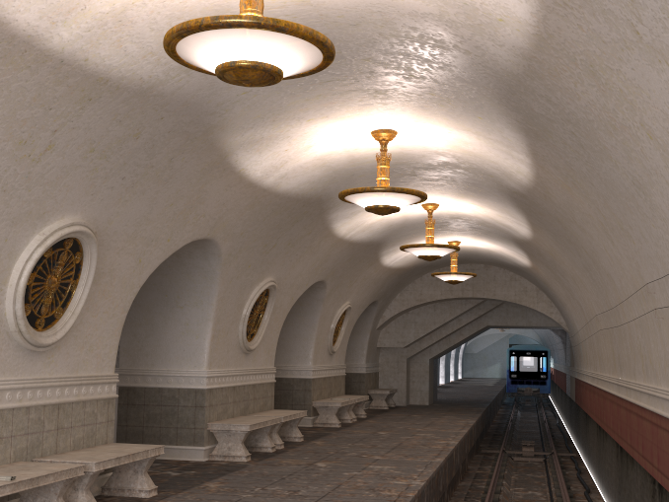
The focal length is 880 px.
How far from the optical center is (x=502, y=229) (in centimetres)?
1578

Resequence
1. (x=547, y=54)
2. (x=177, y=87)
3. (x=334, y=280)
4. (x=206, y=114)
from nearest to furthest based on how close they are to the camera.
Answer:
(x=547, y=54)
(x=177, y=87)
(x=206, y=114)
(x=334, y=280)

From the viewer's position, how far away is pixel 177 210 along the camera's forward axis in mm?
9443

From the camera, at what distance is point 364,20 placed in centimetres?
661

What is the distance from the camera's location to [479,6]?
5.62 metres

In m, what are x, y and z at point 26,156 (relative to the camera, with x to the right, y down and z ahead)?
(-2.34, -0.72, 6.71)

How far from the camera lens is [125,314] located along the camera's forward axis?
9448 mm

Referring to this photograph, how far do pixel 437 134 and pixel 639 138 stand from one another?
4.41 metres

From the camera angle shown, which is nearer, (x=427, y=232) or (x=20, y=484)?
(x=20, y=484)

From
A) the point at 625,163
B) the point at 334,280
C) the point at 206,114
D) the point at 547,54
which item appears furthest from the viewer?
the point at 334,280

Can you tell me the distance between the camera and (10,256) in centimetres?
719

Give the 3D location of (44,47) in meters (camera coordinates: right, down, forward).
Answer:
(-1.93, -1.36, 5.91)

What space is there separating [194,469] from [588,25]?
8024mm

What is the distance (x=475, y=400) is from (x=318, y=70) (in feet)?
81.7

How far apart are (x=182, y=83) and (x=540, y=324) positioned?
20097 mm

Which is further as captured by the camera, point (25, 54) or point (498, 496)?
point (498, 496)

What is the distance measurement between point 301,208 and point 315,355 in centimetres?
634

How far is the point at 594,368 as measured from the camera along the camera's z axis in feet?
54.5

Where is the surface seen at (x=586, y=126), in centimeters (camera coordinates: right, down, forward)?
(187, -92, 646)

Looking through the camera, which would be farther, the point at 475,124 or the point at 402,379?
the point at 402,379

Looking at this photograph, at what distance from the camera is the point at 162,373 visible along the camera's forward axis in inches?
478

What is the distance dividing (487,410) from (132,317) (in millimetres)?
16212

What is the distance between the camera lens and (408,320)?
2499 centimetres
